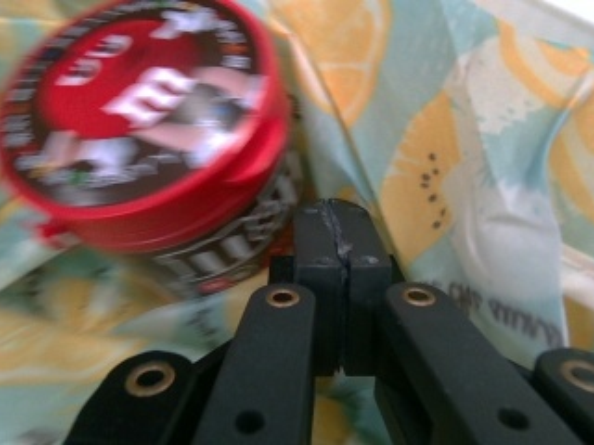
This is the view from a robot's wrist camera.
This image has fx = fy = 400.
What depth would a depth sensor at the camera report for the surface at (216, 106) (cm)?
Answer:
approximately 7.9 centimeters
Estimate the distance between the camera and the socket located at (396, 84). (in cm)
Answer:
not in view
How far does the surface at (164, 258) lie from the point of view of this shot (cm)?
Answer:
approximately 9.1 centimeters
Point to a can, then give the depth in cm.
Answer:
(142, 119), 7.9 centimeters
